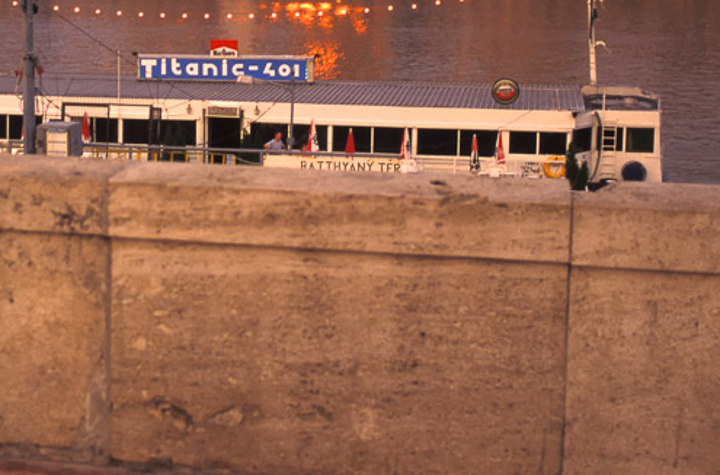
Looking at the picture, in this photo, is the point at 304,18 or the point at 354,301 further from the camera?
the point at 304,18

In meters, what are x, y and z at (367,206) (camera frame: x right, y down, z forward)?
(0.01, -0.05, 2.29)

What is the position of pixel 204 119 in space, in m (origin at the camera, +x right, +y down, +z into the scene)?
(-1.65, -1.25, 13.68)

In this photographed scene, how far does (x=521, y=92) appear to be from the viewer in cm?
1628

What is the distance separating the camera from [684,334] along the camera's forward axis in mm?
2316

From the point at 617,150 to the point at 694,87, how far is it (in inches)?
724

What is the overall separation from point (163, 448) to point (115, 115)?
1170 cm

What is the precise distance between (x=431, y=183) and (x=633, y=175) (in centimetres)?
1178

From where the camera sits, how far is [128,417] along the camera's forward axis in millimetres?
2434

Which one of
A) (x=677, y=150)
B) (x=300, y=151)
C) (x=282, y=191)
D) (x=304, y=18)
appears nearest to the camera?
(x=282, y=191)

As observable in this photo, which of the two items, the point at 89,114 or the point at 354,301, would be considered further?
the point at 89,114

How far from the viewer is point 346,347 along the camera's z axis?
2.37m

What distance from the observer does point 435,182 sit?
2387 mm

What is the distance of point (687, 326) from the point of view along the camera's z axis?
2.31m

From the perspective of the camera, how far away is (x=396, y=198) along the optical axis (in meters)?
2.28

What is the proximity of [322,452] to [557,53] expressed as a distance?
37.5m

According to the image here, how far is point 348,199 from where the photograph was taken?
2.28 metres

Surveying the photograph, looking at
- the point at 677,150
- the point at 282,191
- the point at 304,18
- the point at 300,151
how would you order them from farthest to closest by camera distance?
the point at 304,18 → the point at 677,150 → the point at 300,151 → the point at 282,191

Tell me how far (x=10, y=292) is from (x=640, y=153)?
42.4 ft

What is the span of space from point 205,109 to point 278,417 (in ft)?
37.7

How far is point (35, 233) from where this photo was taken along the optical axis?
92.2 inches

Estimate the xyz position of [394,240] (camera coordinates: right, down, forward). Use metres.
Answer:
(0.06, 0.00, 2.31)

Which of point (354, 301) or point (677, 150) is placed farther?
point (677, 150)
